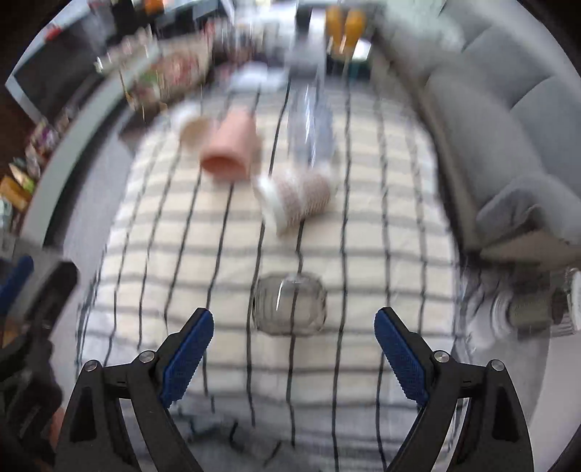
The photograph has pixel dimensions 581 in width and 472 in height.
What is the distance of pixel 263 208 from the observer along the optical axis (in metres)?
0.30

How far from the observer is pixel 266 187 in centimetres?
24.5

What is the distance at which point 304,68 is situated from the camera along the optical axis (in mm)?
561

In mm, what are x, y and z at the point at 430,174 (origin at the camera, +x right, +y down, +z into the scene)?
(242, -133, 327)

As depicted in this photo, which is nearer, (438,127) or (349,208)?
(349,208)

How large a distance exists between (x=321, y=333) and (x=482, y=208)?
65.1 centimetres

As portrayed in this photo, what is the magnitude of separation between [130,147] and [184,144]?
50.4 cm

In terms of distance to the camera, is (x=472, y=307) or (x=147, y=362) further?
(x=472, y=307)

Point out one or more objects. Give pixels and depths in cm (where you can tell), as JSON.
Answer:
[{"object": "paper cup", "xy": [294, 202], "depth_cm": 25.6}, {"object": "short clear glass", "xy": [291, 304]}, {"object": "pink cup", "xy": [231, 149], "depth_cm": 26.8}, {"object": "clear tall cup", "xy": [311, 127]}]

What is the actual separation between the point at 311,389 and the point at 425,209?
31.0 centimetres

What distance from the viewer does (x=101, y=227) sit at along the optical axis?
890 mm

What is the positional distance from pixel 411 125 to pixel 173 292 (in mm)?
523

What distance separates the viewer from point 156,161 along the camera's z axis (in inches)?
13.93

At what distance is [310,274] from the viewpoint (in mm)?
285

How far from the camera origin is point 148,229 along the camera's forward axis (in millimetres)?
311

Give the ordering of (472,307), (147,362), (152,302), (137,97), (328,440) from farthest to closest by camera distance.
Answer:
(472,307) > (137,97) > (152,302) > (328,440) > (147,362)

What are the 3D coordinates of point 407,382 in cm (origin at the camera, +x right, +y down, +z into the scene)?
(4.7, 5.5, 7.1)

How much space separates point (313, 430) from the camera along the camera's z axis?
0.738ft
